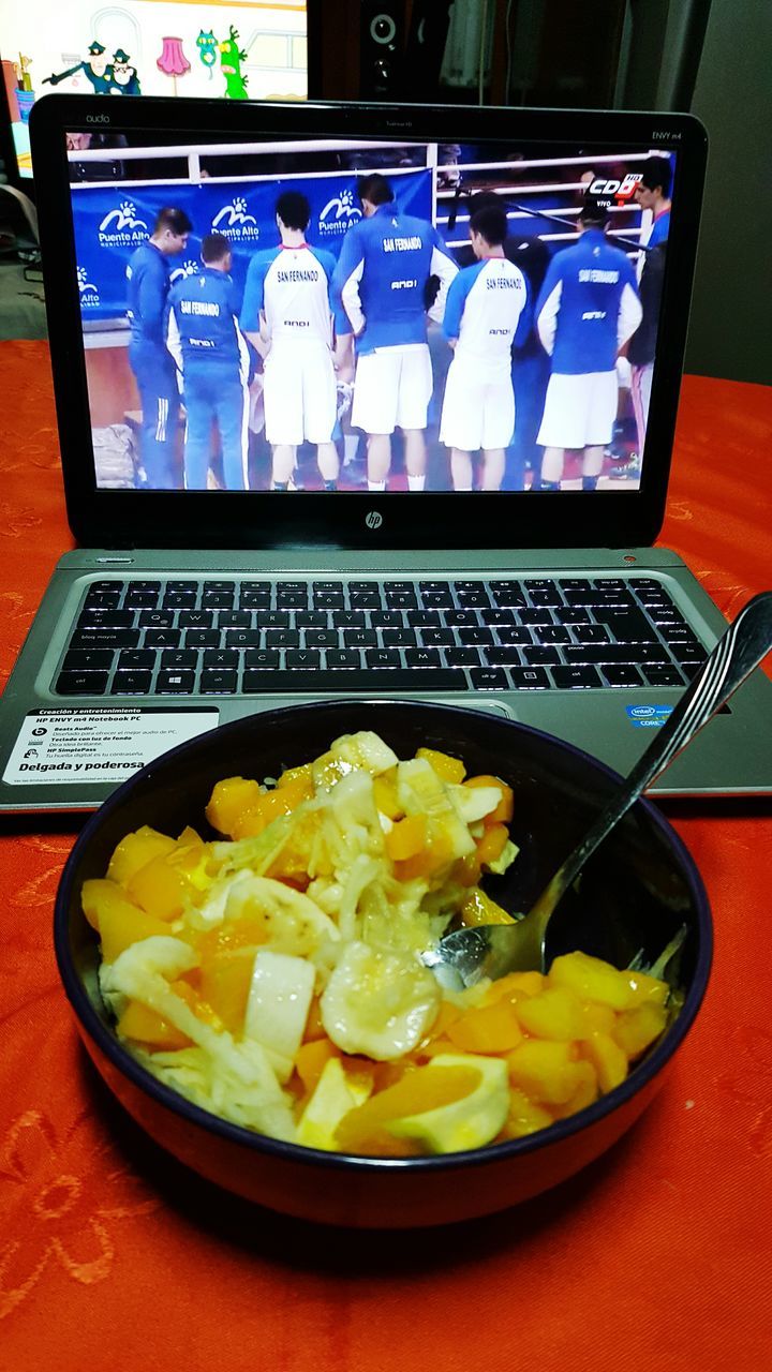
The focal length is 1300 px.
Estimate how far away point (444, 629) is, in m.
0.609
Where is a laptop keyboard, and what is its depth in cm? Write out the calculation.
Location: (374, 637)
Edge pixels: (72, 637), (693, 631)
Apparent size = √((693 - 72)² + (637 - 631)²) = 621 px
Physical size ≈ 28.7 cm
Distance = focal length · physical size / apparent size = 1300 · 28.7 / 621 = 60.1 cm
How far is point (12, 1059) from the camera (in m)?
0.413
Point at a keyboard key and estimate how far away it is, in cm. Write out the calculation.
Location: (356, 681)
Edge pixels: (243, 681), (465, 681)
Apparent size = 465 - 243 = 222 px
Physical size ≈ 9.7 cm
Distance = focal length · physical size / apparent size = 1300 · 9.7 / 222 = 56.8 cm
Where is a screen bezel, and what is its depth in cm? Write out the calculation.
Location: (360, 506)
Edge pixels: (53, 337), (679, 353)
Apparent size = √((679 - 53)² + (353 - 337)²) = 626 px
Physical size ≈ 32.1 cm
Distance = focal length · physical size / apparent size = 1300 · 32.1 / 626 = 66.7 cm
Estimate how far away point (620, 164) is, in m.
0.633
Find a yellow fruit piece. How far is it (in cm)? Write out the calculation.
Location: (401, 1107)
Edge pixels: (337, 1146), (475, 1068)
Apparent size = √((475 - 337)² + (1146 - 1068)²) = 159 px
Physical size ≈ 4.2 cm
Distance = focal length · physical size / apparent size = 1300 · 4.2 / 159 = 34.3 cm
